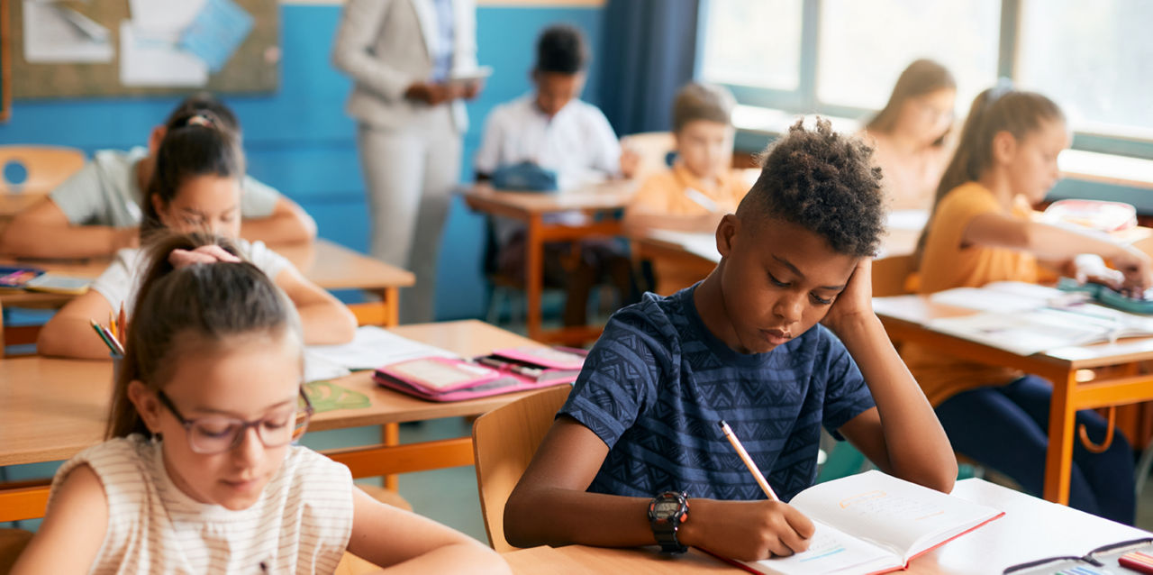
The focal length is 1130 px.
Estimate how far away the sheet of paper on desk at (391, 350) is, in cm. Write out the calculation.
Edge pixels: (307, 348), (457, 357)
True size ≈ 28.4 cm
Apparent size = √((457 - 307)² + (357 - 348)²) = 150 px
Depth = focal length × true size / apparent size = 1130 × 28.4 / 150 = 213.9 cm
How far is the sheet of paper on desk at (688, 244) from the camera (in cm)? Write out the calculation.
Edge pixels: (650, 232), (720, 259)
True size ≈ 23.0 cm
Apparent size = √((720 - 650)² + (259 - 232)²) = 75 px
Depth = focal length × true size / apparent size = 1130 × 23.0 / 75 = 346.5 cm
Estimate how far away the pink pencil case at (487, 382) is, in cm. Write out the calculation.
Edge pixels: (374, 379), (576, 379)
True size ≈ 34.1 cm
Apparent size = 576 - 374 = 202 px
Depth = focal length × true size / apparent size = 1130 × 34.1 / 202 = 190.8 cm
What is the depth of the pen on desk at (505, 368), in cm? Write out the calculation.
Edge pixels: (476, 359), (542, 375)
True size ≈ 12.2 cm
Apparent size = √((542 - 476)² + (375 - 359)²) = 68 px
Depth = focal length × true size / apparent size = 1130 × 12.2 / 68 = 202.7 cm
